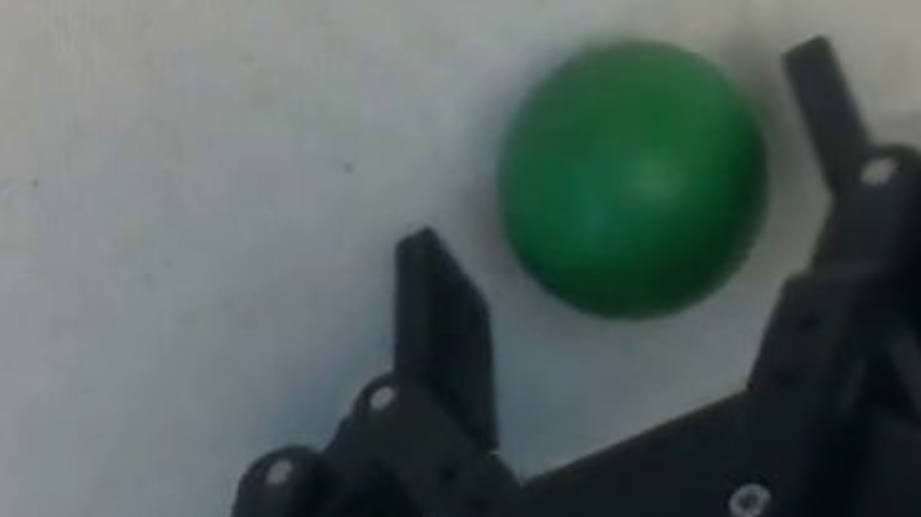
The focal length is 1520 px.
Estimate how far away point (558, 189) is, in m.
0.240
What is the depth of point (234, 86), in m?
0.250
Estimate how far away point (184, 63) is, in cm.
24.6
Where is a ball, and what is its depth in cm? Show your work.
Location: (631, 176)
Edge pixels: (632, 41), (632, 319)
Size in the image = 319 - 41 = 278 px
True size ≈ 4.5 cm
Distance from the camera = focal length · true size / size in the image = 1520 · 4.5 / 278 = 24.6 cm
